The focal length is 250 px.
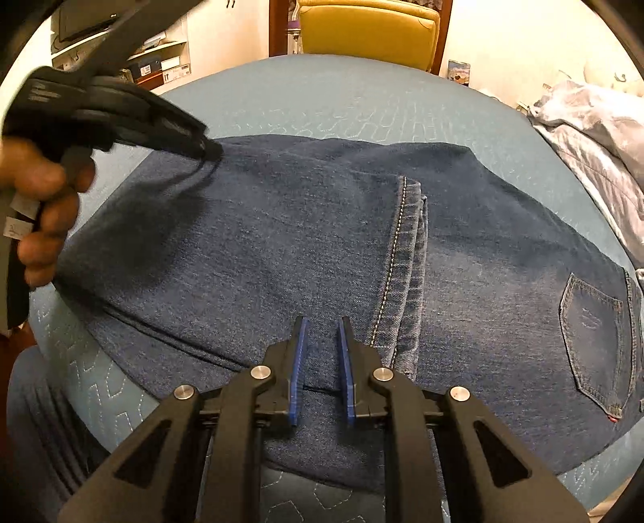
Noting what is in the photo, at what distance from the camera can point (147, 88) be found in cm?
96.7

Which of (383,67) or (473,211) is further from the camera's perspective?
(383,67)

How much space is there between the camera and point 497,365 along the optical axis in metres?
0.114

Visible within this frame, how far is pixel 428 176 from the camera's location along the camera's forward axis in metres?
0.205

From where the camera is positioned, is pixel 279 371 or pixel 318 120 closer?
pixel 279 371

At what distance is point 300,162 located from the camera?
0.201 m

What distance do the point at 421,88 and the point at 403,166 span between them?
64.9 centimetres

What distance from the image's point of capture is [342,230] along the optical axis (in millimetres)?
166

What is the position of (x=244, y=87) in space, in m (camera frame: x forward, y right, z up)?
(0.480, -0.205, 0.446)

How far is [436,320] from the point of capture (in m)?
0.131

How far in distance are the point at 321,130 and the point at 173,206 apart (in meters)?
0.217

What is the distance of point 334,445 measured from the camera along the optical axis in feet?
0.287

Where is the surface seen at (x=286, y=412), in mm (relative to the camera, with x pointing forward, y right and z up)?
(64, -12, -43)

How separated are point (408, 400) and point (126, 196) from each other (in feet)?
0.890

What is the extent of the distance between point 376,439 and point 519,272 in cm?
16.1

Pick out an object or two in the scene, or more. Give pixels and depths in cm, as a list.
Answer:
- blue quilted desk [322,93]: 42.8 cm
- jeans [282,241]: 15.6 cm
- hem [403,258]: 15.2 cm

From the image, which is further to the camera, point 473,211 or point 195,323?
point 473,211

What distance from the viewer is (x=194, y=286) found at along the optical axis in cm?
13.4
